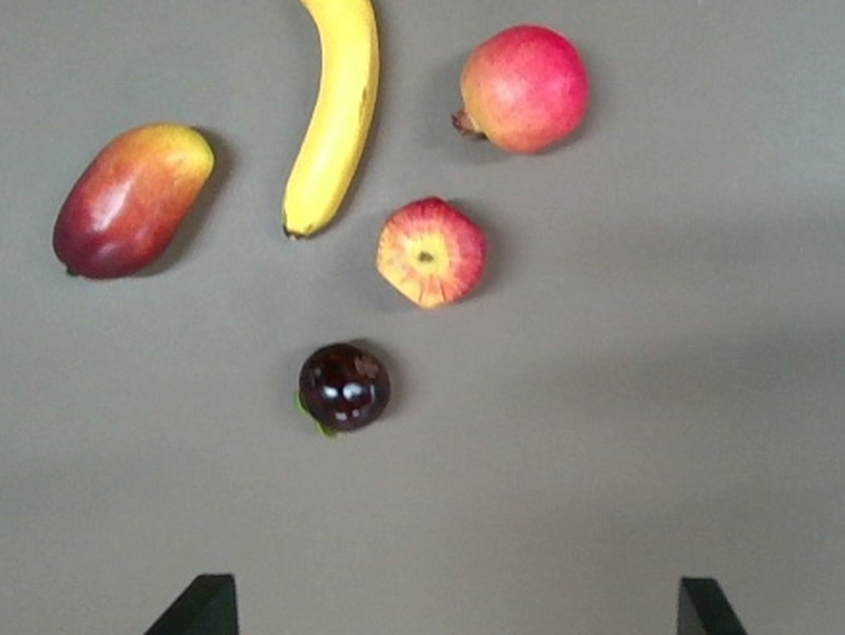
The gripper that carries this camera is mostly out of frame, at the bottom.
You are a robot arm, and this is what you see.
Q1. How far must I push the gripper forward so the fingertips line up with the banana near column 332, row 83? In millimetres, please. Format: JSON
A1. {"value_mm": 322}

Q2. How far must I push the gripper forward so the fingertips line up with the apple near column 431, row 251? In millimetres, please. Format: JSON
A2. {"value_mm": 302}

Q3. Looking at the image, how far left or right of the fingertips is the apple near column 431, row 251? In millimetres, please. Format: JSON Use signs: + is right.
A3. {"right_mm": -35}

Q4. To have my jaws aim straight at the banana near column 332, row 83, which way in my camera view: up or down? Format: JSON
A4. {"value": "up"}

Q5. For alignment with the banana near column 332, row 83, is a rightward move of the end effector required? Format: JSON
A5. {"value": false}

